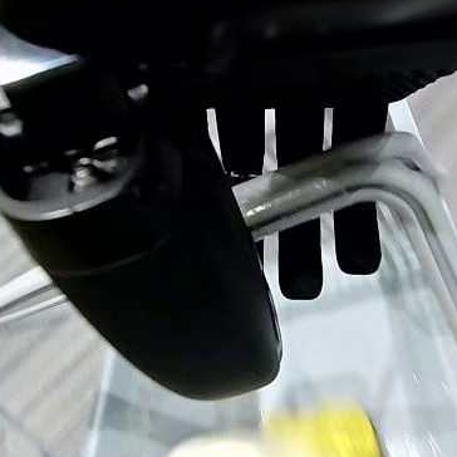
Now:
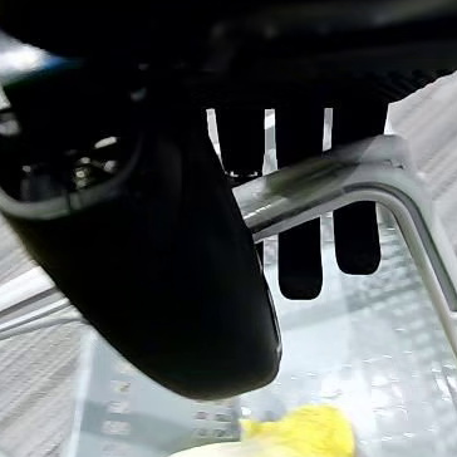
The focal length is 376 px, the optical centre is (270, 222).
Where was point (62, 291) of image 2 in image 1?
on the gripper
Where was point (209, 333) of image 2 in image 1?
on the gripper
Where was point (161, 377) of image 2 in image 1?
on the gripper
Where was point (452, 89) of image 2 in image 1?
hidden
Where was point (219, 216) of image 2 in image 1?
on the gripper
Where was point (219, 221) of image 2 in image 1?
on the gripper
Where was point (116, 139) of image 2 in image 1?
on the gripper
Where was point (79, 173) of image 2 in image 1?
on the gripper
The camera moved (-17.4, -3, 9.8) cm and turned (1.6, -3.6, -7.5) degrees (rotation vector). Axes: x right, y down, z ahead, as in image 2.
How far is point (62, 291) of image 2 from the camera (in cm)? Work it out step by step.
Match in image 1: it moves with the camera, so can't triangulate
Depth ≈ 6.1 cm
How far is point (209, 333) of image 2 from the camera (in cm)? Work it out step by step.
Match in image 1: it moves with the camera, so can't triangulate
Depth ≈ 7.3 cm
